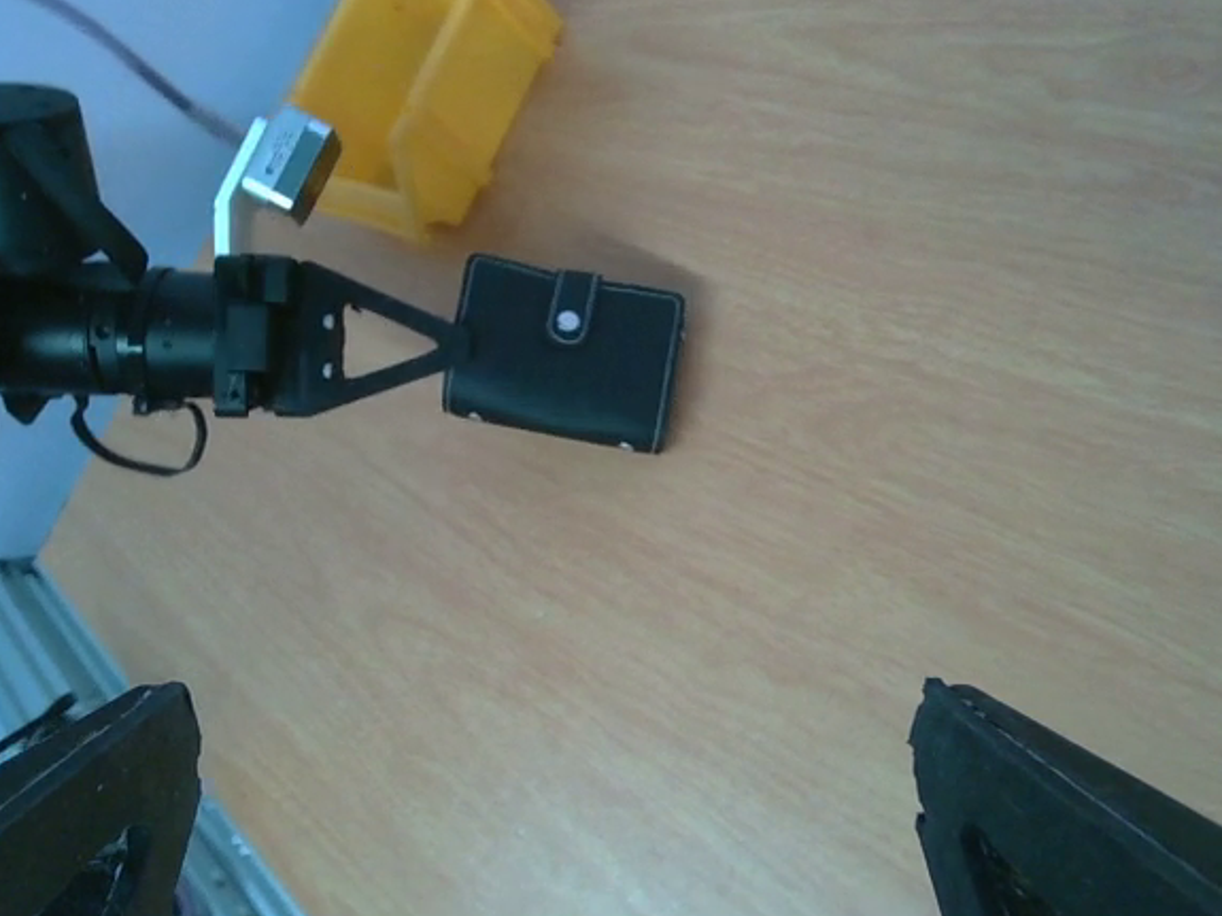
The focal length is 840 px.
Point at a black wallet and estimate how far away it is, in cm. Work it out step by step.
Location: (576, 351)
Edge pixels: (468, 334), (675, 373)
Span in the image = √((675 - 468)² + (373 - 334)²) = 211 px
Real span ≈ 9.7 cm
Distance = focal length · real span / span in the image = 840 · 9.7 / 211 = 38.6 cm
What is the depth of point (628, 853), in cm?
34.9
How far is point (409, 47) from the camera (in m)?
0.56
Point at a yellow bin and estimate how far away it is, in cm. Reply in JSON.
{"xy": [477, 43], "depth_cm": 47.0}
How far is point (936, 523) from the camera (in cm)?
32.3
